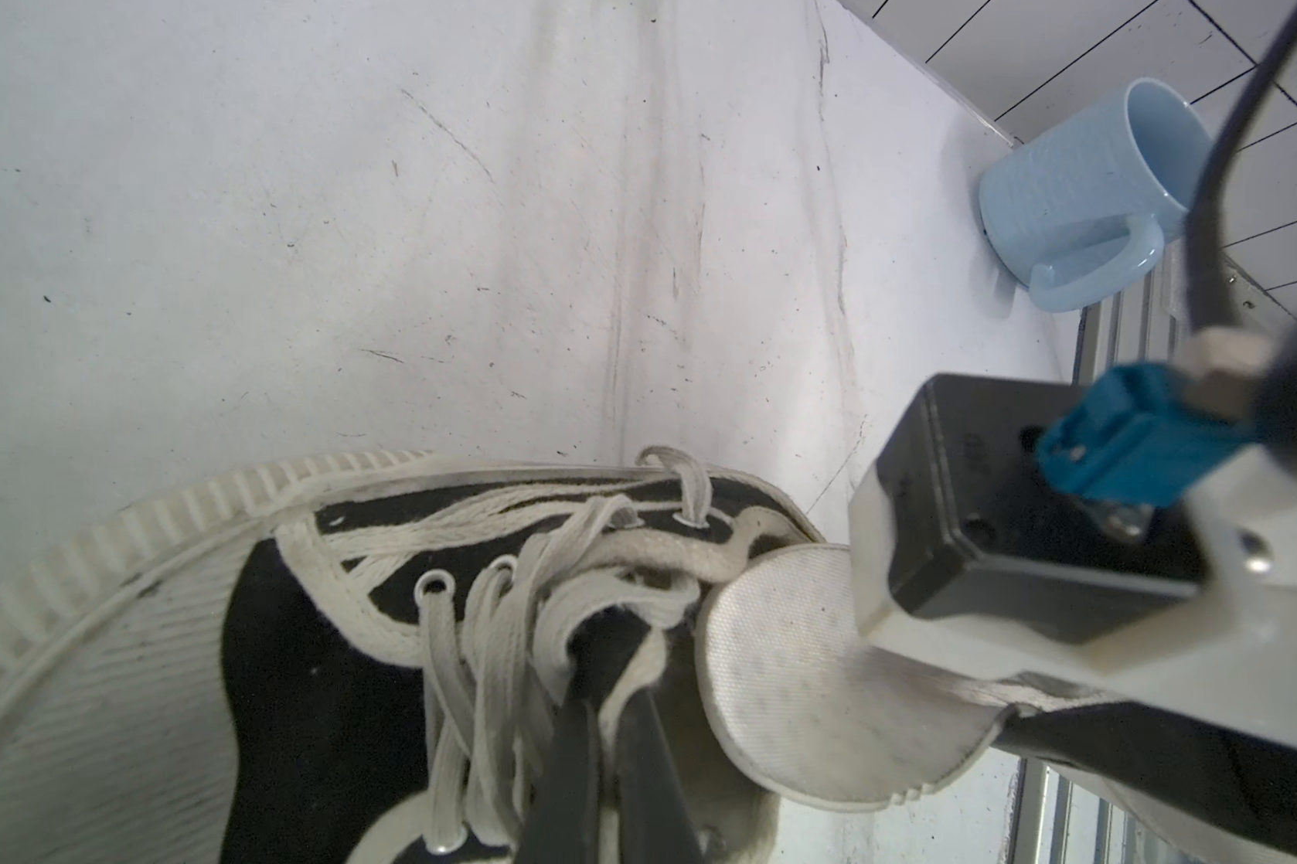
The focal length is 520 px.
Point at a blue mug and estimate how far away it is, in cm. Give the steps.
Position in the image: (1087, 195)
Edges: (1060, 124), (1149, 271)
Apparent size = √((1149 - 1060)² + (271 - 124)²) = 172 px
True size ≈ 9.7 cm
Depth = focal length × true size / apparent size = 520 × 9.7 / 172 = 29.3 cm
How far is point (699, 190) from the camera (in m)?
0.283
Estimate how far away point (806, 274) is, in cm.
29.3
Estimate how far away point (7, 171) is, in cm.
18.8
